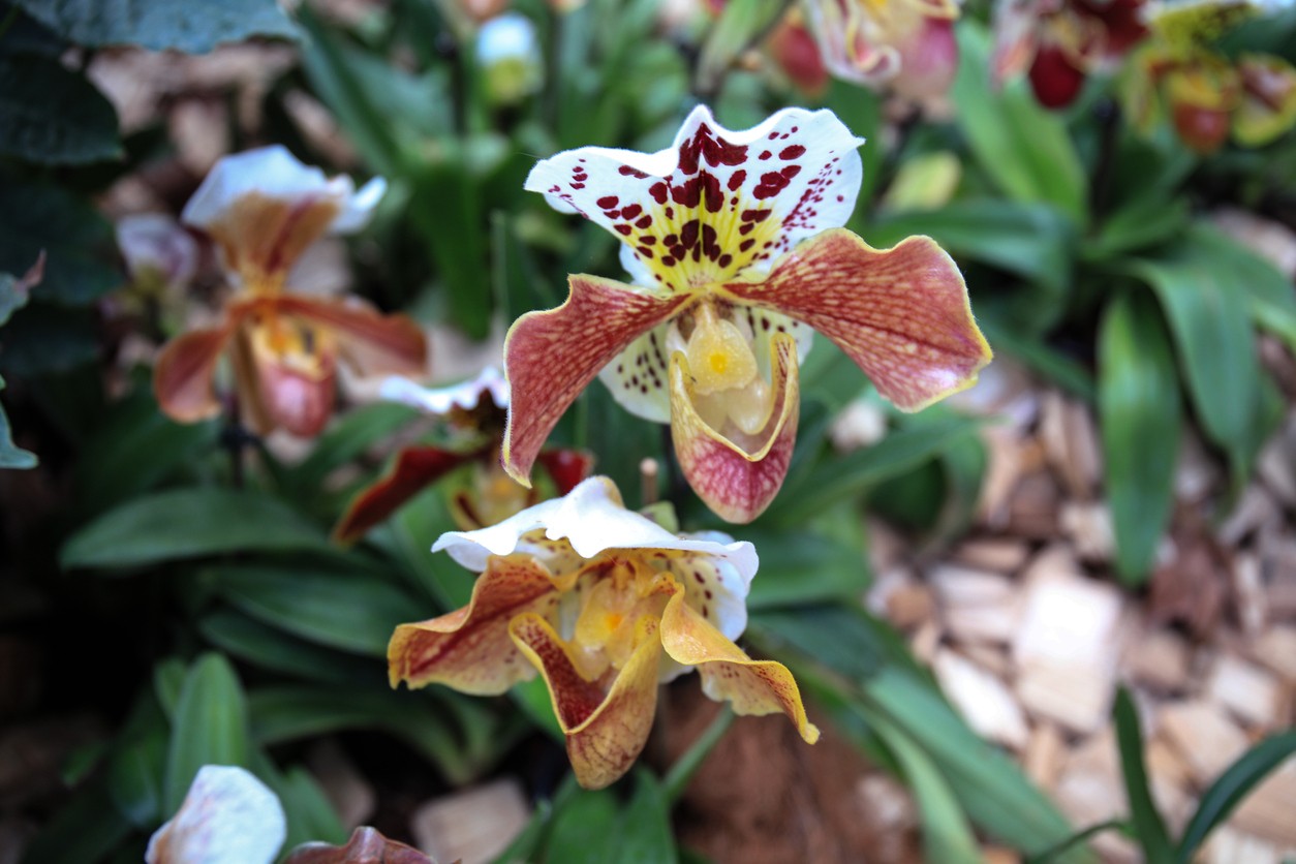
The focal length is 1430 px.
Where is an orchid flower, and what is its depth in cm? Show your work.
Position in the image: (734, 301)
Endpoints: (508, 336), (955, 266)
Size in the image = sqrt((955 - 508)^2 + (336 - 266)^2) = 452 px
Actual size ≈ 8.9 cm
Depth = focal length * actual size / size in the image = 1430 * 8.9 / 452 = 28.2 cm
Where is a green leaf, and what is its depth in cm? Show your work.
Position in the image: (1137, 429)
Endpoints: (1134, 297), (1139, 582)
Size in the image = sqrt((1139 - 1134)^2 + (582 - 297)^2) = 285 px
Actual size ≈ 10.9 cm
Depth = focal length * actual size / size in the image = 1430 * 10.9 / 285 = 54.7 cm
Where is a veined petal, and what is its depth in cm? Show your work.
Position in the image: (713, 193)
Endpoints: (531, 190), (861, 175)
Size in the image = sqrt((861 - 531)^2 + (190 - 175)^2) = 330 px
Actual size ≈ 6.4 cm
Depth = focal length * actual size / size in the image = 1430 * 6.4 / 330 = 27.7 cm
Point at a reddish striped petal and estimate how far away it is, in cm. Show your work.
Position in the image: (883, 312)
Endpoints: (779, 260), (986, 362)
Size in the image = sqrt((986 - 779)^2 + (362 - 260)^2) = 231 px
Actual size ≈ 4.5 cm
Depth = focal length * actual size / size in the image = 1430 * 4.5 / 231 = 27.9 cm
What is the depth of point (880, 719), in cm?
45.5
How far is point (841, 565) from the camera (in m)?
0.428
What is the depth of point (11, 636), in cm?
44.8
